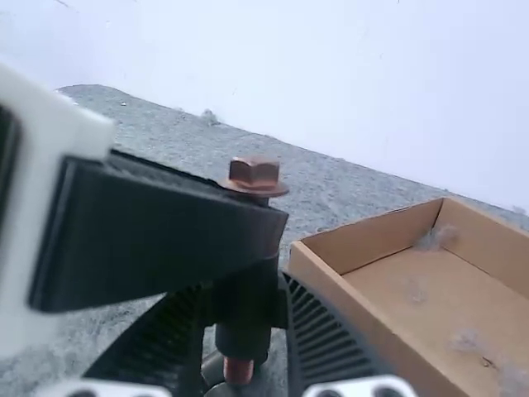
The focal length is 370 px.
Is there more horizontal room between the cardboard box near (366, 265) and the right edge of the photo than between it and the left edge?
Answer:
no
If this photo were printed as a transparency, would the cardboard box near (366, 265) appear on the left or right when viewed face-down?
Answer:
left
